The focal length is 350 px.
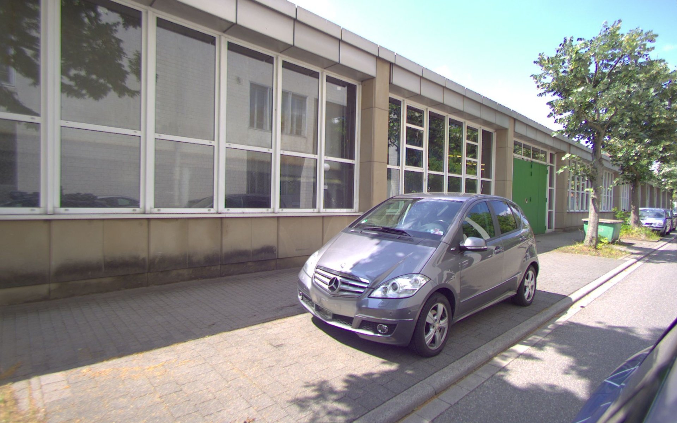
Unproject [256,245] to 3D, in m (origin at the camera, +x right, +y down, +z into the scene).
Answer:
(-1.48, 0.70, 6.65)

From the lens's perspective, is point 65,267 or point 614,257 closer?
point 65,267

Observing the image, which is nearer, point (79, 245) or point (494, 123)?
point (79, 245)

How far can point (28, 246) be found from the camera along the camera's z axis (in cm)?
446

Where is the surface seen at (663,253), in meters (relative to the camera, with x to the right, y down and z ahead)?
(10.75, 1.44, 11.43)

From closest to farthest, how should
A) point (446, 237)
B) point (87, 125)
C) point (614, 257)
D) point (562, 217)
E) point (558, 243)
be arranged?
point (446, 237)
point (87, 125)
point (614, 257)
point (558, 243)
point (562, 217)

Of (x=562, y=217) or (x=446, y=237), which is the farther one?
(x=562, y=217)

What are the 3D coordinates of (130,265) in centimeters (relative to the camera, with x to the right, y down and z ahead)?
(-302, 83, 521)

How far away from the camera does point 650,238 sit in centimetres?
1587

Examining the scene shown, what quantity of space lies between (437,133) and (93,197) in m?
11.1

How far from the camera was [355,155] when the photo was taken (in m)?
8.51

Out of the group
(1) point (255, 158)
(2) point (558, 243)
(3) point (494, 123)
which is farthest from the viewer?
(3) point (494, 123)

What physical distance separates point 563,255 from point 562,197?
10.7 meters

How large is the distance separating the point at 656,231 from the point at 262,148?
1908 centimetres

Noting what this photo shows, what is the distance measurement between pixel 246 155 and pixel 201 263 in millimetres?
2310

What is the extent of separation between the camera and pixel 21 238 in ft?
14.4

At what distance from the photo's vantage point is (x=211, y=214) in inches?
235

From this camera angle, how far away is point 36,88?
4740 mm

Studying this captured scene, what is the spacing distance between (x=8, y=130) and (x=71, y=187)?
1.04 meters

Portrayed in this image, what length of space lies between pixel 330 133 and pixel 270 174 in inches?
91.4

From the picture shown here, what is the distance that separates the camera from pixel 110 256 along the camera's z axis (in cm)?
505

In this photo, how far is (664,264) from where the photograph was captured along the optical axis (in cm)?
903

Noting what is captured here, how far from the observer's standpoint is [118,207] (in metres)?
5.24
